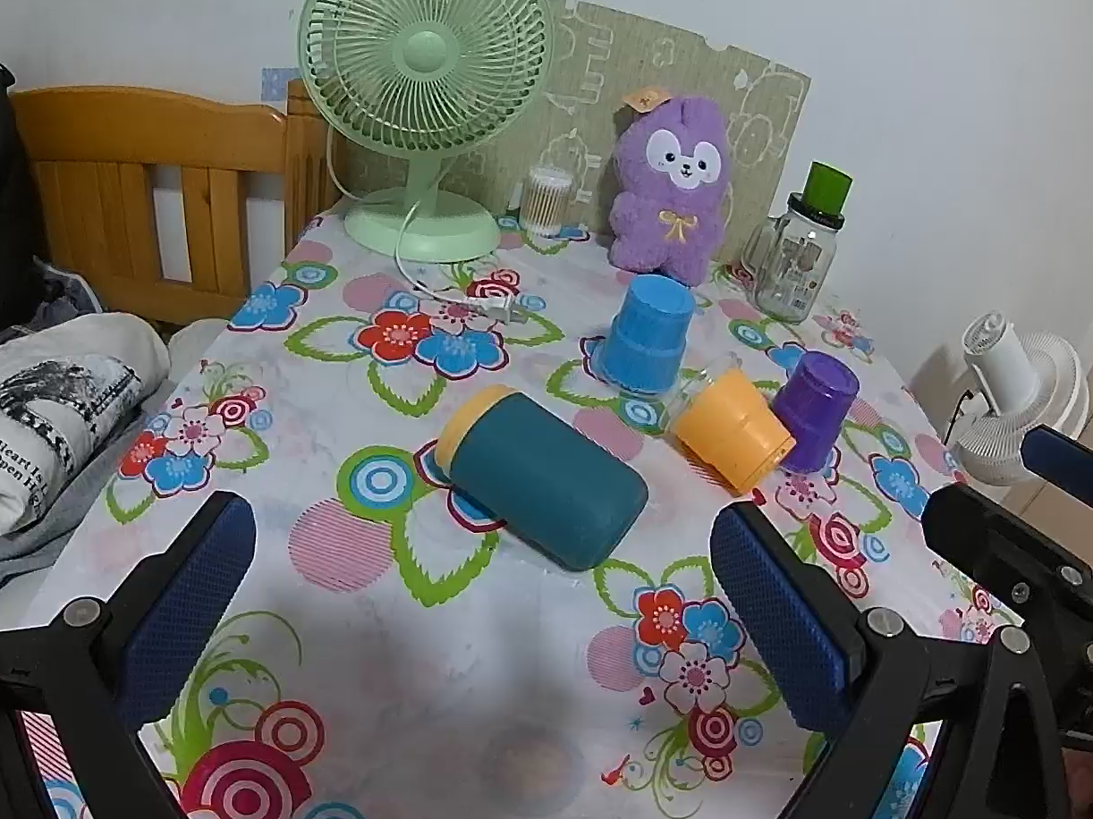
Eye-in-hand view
Suppose a hand passes sideways just in front of the lens, blocking the ribbed green plastic fan earlier than the inverted purple cup at pixel column 815, row 409. From which side, right or left, did it enter? left
If you rotated this photo by 180 degrees, would the tipped orange cup at pixel column 730, row 431 be the higher of the two, compared with the ribbed green plastic fan? yes
From the camera, which is not to the right of the other, the matte teal cylindrical cup at pixel column 546, row 476 or the tipped orange cup at pixel column 730, row 431? the matte teal cylindrical cup
To put a marker next to the ribbed green plastic fan on the side nearest the tipped orange cup at pixel column 730, row 431, should it go on the left or right of the ribbed green plastic fan in the photo? right
If the robot finishes with the matte teal cylindrical cup at pixel column 546, row 476 and moves on to the inverted purple cup at pixel column 815, row 409, is its sideways motion in the image to the right or left? right
A robot must accept the correct claim about distance to the camera. Which does it accept: the inverted purple cup at pixel column 815, row 409 is nearer or the fuzzy purple plush is nearer? the inverted purple cup is nearer
